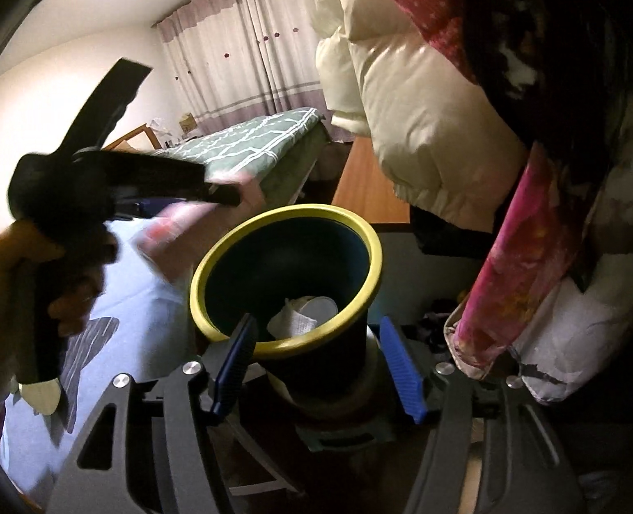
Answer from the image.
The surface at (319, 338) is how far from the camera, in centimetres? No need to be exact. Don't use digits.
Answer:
twenty centimetres
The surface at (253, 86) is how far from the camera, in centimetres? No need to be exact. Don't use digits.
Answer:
two hundred forty centimetres
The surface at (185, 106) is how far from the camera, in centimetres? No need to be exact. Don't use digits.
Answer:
two hundred sixty-eight centimetres
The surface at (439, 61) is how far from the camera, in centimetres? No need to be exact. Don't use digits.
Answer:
nine centimetres
